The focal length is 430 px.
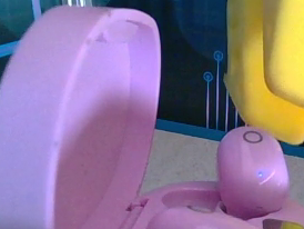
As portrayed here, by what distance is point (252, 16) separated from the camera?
11.3 centimetres

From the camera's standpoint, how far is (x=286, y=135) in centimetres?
9.6

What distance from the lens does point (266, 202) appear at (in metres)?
0.09

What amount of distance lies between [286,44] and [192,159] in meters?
0.59

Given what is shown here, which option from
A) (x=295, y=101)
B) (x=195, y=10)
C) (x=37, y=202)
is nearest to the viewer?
(x=37, y=202)

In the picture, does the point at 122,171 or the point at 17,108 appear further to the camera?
the point at 122,171

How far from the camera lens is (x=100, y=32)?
0.07 metres

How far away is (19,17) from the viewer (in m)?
0.74

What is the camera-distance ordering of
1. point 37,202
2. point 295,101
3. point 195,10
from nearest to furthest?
point 37,202
point 295,101
point 195,10

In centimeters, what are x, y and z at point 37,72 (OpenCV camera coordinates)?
(-1.6, -0.6, 6.3)

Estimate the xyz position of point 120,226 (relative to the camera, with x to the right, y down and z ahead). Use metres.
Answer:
(-0.006, 0.023, 0.089)

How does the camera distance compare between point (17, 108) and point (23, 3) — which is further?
point (23, 3)

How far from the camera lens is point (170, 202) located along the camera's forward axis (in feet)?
0.31

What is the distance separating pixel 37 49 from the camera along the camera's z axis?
6.5 centimetres

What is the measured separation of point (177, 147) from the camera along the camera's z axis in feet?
2.29

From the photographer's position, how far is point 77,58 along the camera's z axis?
6.4 cm

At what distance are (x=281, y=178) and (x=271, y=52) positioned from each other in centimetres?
2.7

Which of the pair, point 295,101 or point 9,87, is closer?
point 9,87

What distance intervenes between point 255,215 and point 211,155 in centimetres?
58.3

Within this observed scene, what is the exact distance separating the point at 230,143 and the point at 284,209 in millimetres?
19

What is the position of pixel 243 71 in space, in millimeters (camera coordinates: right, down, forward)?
(23, -11, 105)

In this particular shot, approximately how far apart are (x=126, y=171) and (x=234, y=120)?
0.66 metres

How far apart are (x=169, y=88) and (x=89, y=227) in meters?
0.71
